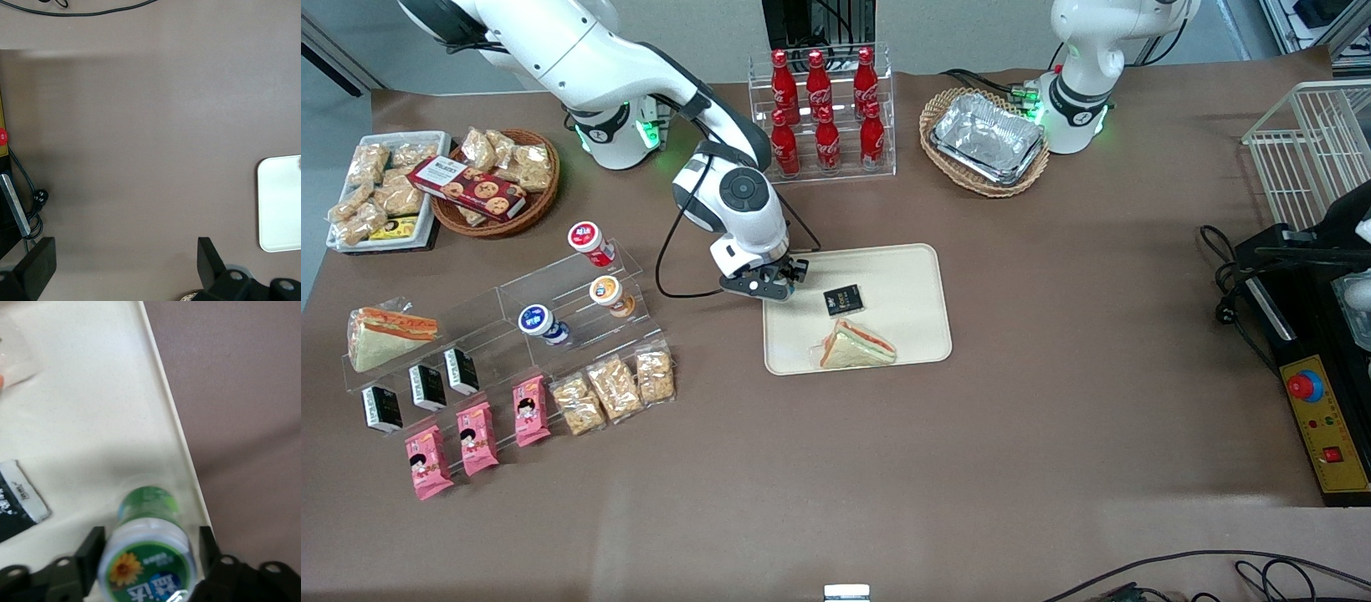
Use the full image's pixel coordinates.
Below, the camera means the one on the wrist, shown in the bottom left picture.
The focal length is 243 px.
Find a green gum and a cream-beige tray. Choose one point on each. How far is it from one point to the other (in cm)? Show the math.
Green gum: pixel (147, 552), depth ≈ 12.8 cm
Cream-beige tray: pixel (91, 414), depth ≈ 19.3 cm
Gap across the image ≈ 9.8 cm
Depth gap = 19.3 - 12.8 = 6.5 cm
Straight-line distance = sqrt(gap across the image^2 + depth gap^2) = sqrt(9.8^2 + 6.5^2) = 11.8 cm
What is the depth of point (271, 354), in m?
0.191
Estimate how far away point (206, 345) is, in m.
0.188
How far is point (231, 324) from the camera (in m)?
0.186
